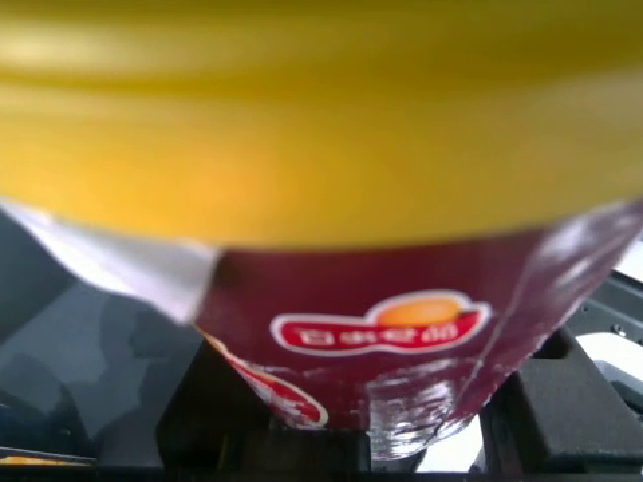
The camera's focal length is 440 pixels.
Measured in 3D, the distance from the surface at 2,368 to the surface at 77,398 is 40mm.
The distance separating the surface at 102,312 and the surface at 115,371 is roughly 33mm.
The distance between the lens and the surface at 2,368 is 218mm.
